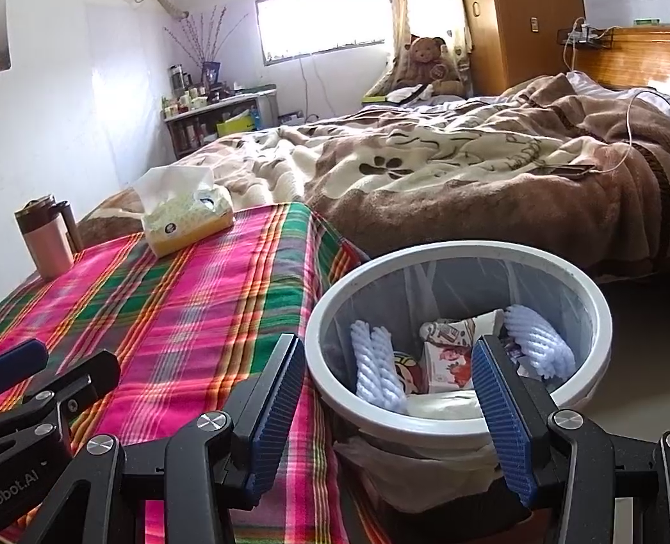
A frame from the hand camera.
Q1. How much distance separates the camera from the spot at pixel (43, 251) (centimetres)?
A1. 54.7

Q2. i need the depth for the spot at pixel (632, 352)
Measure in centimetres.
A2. 76.1

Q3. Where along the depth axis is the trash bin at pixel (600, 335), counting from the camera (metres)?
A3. 0.222

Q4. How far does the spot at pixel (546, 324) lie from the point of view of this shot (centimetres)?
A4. 29.2

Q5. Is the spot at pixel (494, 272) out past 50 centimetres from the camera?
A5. no

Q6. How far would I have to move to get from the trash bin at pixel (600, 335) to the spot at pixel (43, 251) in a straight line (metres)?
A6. 0.764

